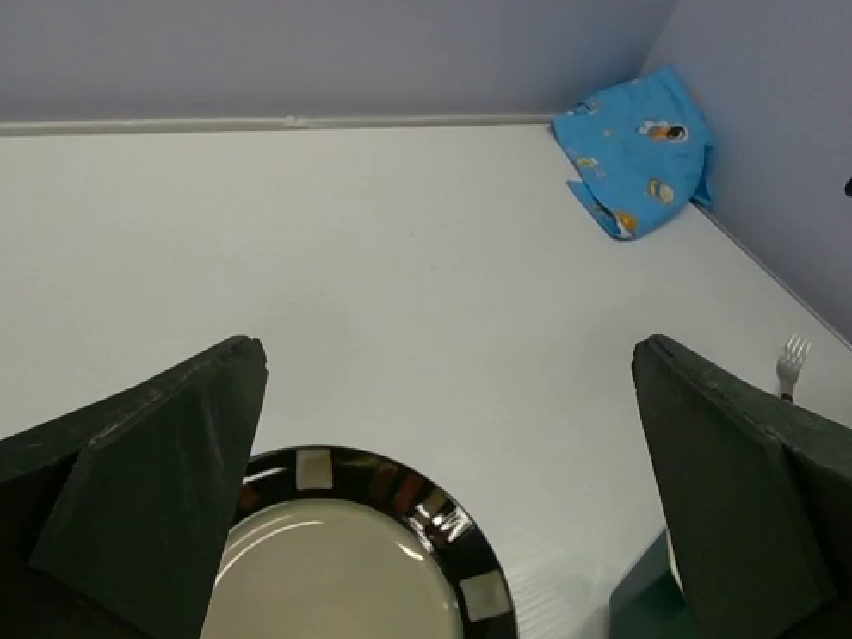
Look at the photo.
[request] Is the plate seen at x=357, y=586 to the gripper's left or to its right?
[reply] left
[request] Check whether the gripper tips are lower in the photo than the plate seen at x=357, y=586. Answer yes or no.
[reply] No
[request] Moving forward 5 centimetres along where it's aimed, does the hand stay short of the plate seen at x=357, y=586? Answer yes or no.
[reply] No
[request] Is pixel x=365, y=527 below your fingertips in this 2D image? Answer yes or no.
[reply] Yes
